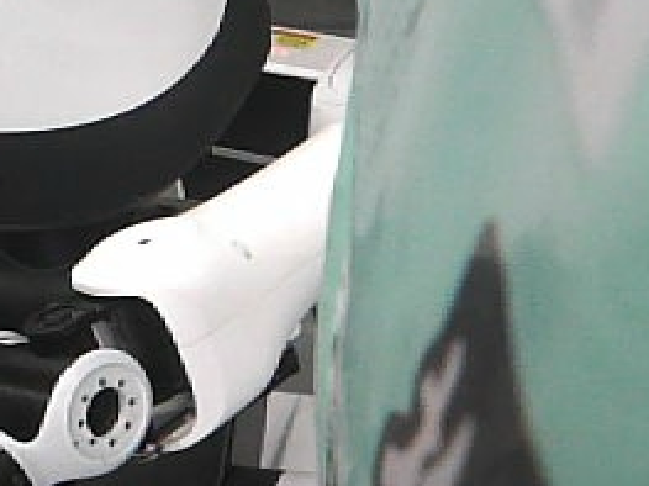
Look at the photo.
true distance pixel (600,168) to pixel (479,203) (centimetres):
1.6
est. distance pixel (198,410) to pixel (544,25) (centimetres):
44.8
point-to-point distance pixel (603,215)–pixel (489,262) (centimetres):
1.3
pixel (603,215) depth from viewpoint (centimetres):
6.5
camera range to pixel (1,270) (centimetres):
77.1
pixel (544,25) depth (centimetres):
7.6
